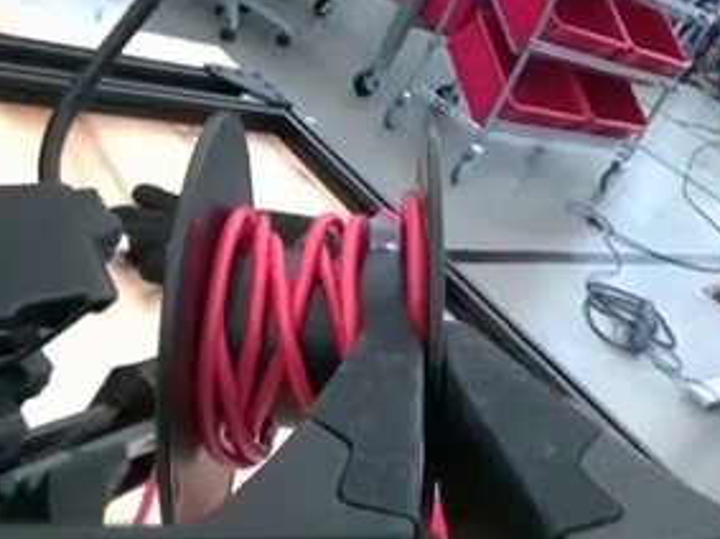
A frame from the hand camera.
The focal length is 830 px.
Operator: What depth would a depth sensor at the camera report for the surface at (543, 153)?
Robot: 156.3 in
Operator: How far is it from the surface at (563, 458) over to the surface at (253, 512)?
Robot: 1.0 in
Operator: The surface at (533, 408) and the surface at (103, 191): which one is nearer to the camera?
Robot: the surface at (533, 408)
